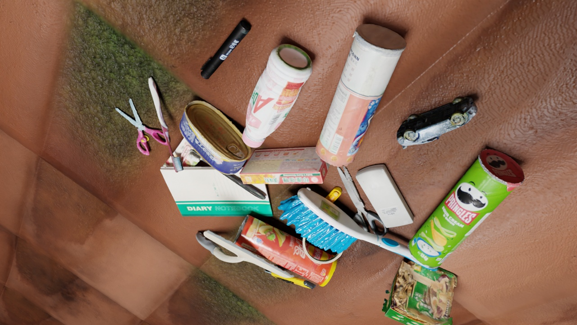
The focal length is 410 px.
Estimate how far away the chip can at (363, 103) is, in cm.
62.3
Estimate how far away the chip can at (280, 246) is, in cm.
88.2
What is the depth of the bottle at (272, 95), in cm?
68.1
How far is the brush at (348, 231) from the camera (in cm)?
79.4
